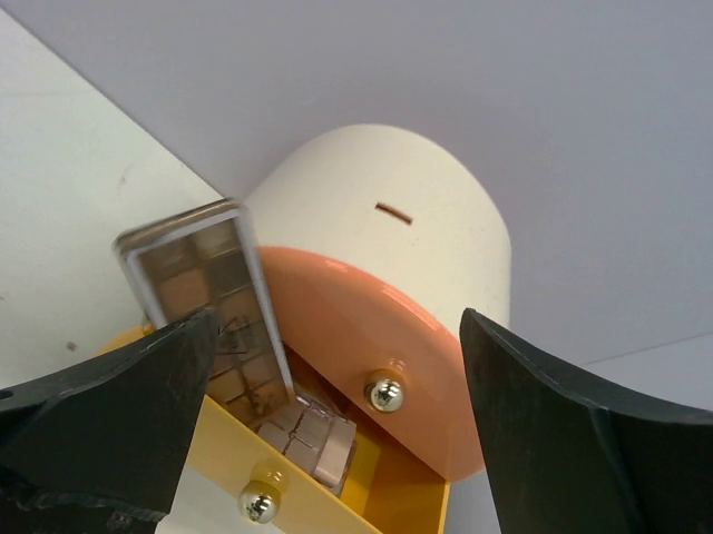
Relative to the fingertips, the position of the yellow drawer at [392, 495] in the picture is lower.
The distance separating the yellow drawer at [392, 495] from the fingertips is 220 mm.
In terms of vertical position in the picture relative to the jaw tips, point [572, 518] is further down.
